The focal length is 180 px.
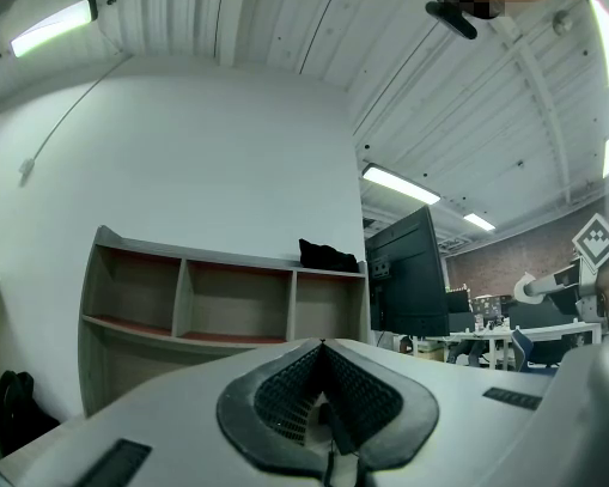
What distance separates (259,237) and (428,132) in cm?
206.8

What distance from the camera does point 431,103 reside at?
1.187 metres

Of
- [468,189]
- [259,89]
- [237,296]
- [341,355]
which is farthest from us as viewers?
[468,189]

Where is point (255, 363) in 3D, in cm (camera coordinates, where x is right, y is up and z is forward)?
(-2.5, -5.8, 7.6)

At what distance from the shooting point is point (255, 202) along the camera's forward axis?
2.234 feet

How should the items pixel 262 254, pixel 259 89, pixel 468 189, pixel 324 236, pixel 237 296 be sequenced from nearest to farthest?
pixel 237 296
pixel 262 254
pixel 324 236
pixel 259 89
pixel 468 189

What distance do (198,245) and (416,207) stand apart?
3278mm

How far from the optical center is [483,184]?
77.83 inches

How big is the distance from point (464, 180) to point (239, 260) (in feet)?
10.201

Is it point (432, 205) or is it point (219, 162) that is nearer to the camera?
point (219, 162)

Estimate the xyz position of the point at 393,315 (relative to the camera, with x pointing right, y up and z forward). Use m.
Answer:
(0.539, -0.444, 0.978)

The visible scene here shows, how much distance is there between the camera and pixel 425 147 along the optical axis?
1.679 metres

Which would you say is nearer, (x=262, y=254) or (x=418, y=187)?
(x=262, y=254)

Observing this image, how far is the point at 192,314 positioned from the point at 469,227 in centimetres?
501.2

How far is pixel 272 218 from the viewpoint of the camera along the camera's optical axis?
0.682 metres

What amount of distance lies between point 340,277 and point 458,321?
2.211 meters

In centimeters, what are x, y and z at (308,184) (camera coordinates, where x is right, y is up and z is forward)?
(1.4, 26.4, 78.6)

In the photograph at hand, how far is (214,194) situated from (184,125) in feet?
1.450

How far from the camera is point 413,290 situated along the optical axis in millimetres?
862

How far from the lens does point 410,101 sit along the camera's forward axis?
4.033 feet

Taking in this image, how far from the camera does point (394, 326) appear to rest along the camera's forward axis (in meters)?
0.941

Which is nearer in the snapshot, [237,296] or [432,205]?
[237,296]

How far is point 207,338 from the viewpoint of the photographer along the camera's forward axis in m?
0.426
